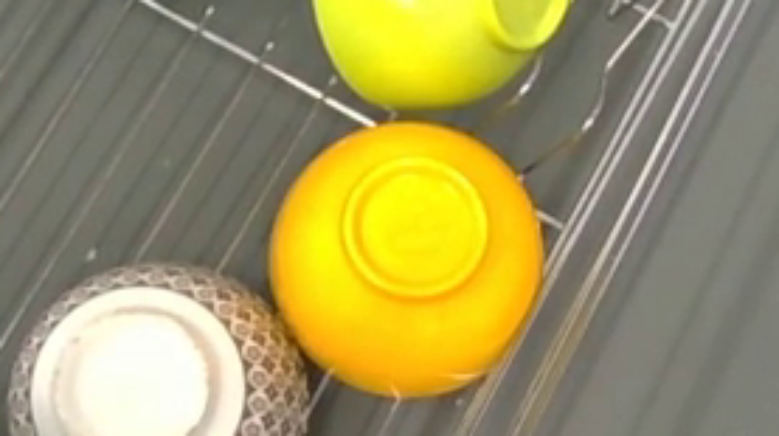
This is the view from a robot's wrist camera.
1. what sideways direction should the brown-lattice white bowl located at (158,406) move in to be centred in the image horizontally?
right
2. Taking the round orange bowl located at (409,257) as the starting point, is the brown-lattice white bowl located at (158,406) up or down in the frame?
down
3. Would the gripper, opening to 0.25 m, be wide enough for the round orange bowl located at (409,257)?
yes
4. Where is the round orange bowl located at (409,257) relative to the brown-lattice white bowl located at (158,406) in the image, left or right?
right
